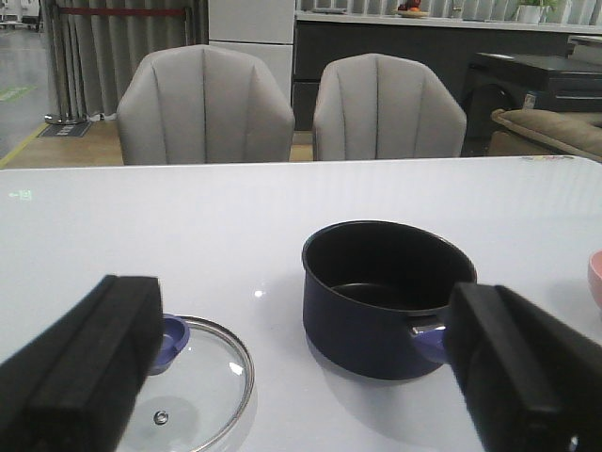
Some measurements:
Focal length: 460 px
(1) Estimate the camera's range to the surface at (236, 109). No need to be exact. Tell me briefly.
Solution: Roughly 135cm.
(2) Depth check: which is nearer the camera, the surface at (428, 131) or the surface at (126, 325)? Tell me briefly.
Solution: The surface at (126, 325), it seems.
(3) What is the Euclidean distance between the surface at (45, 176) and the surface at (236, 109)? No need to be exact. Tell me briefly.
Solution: Roughly 63cm.
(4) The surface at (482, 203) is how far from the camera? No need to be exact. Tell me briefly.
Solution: Depth: 83cm.
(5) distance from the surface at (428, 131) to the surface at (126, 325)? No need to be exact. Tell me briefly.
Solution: Looks like 143cm.
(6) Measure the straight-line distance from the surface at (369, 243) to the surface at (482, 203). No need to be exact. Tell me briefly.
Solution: approx 38cm
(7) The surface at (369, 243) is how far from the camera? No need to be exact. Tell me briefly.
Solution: Roughly 53cm.
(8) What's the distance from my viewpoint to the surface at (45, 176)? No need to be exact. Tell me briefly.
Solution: Looks like 83cm.
